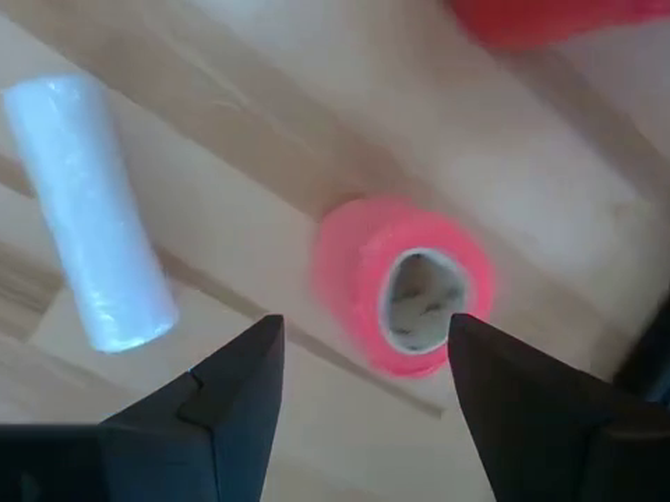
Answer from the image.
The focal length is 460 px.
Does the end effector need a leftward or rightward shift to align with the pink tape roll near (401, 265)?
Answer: Right.
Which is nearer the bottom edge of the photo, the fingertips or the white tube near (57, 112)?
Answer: The fingertips.
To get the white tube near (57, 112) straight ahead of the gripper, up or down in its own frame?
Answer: Up.
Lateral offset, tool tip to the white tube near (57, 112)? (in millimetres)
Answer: 84 millimetres to the left.
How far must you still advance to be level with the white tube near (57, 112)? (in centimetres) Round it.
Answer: ~3 centimetres.
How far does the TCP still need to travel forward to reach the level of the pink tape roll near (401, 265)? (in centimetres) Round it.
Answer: ~2 centimetres.
